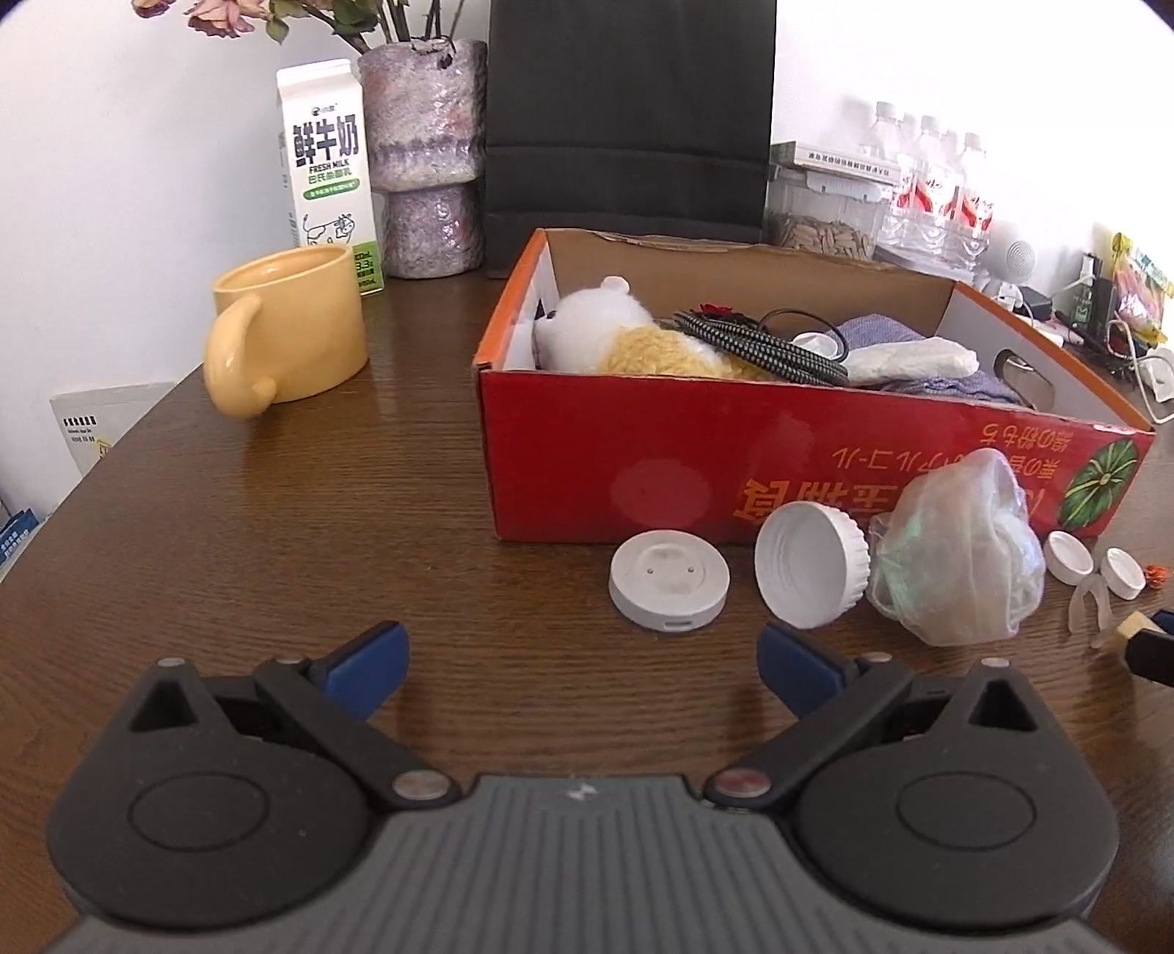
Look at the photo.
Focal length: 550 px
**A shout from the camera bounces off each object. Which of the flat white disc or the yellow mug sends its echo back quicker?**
The flat white disc

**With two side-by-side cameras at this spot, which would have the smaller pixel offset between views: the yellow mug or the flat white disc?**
The yellow mug

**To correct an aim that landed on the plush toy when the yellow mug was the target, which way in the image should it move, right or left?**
Left

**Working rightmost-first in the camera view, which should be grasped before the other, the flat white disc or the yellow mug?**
The flat white disc

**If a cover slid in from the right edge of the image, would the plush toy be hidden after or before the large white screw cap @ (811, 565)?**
After

